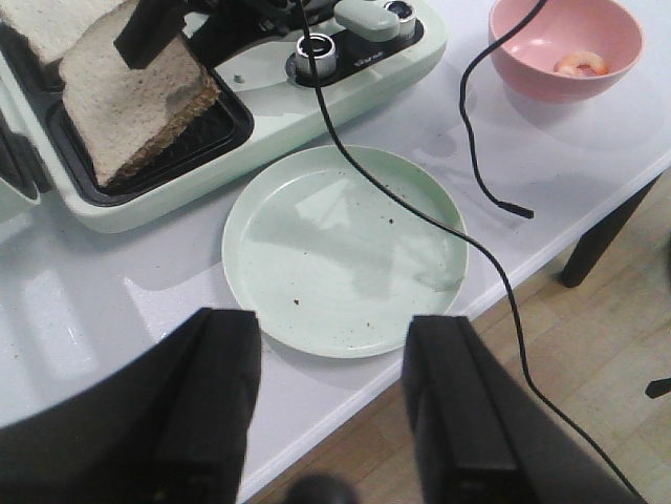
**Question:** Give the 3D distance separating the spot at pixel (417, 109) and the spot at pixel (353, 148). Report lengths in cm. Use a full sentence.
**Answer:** The vector from the spot at pixel (417, 109) to the spot at pixel (353, 148) has a length of 9.5 centimetres.

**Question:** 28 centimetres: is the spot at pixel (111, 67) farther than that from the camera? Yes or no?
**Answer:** yes

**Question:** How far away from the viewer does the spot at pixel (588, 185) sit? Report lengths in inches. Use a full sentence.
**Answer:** The spot at pixel (588, 185) sits 17.3 inches from the camera.

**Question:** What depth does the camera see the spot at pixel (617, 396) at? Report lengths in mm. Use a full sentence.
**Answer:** The depth of the spot at pixel (617, 396) is 1108 millimetres.

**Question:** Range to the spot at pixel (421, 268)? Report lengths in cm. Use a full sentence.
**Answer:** Relative to the camera, the spot at pixel (421, 268) sits at a depth of 39.1 centimetres.

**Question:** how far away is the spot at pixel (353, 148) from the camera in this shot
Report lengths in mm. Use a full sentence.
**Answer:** The spot at pixel (353, 148) sits 431 millimetres from the camera.

